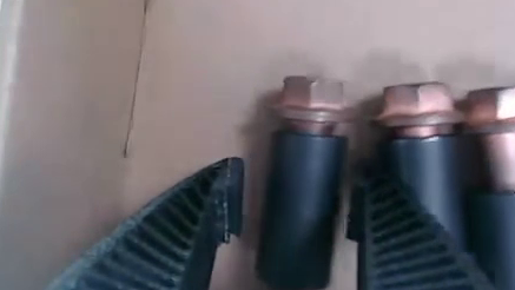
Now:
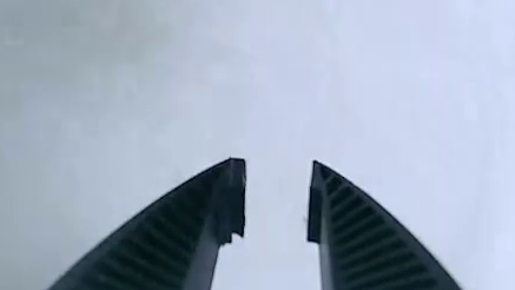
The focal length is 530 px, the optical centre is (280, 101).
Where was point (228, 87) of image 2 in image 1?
out of view
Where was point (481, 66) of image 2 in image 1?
out of view
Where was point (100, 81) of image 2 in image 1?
out of view
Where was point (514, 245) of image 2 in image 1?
out of view
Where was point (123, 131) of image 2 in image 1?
out of view
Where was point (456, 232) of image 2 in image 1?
out of view
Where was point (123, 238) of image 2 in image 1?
on the gripper
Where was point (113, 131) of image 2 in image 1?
out of view
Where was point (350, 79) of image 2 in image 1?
out of view
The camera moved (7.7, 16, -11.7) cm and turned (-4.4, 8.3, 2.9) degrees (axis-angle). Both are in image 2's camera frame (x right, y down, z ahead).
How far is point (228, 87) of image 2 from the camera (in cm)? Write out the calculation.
In image 1: out of view, so can't triangulate
Depth by eye ≈ 25.7 cm
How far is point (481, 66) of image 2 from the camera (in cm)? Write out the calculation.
In image 1: out of view, so can't triangulate
Depth by eye ≈ 25.5 cm
